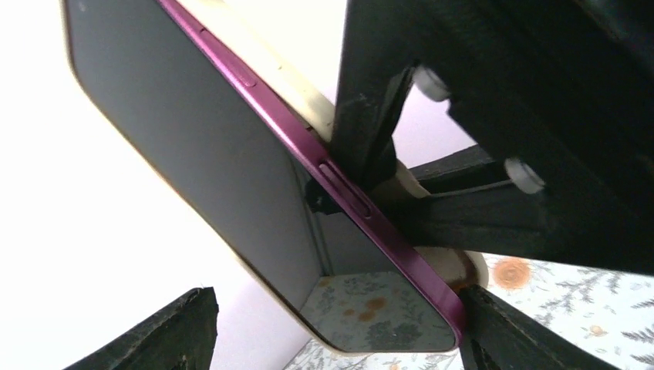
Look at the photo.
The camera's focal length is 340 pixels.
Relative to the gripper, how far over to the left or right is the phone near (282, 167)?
That's 1.3 centimeters left.
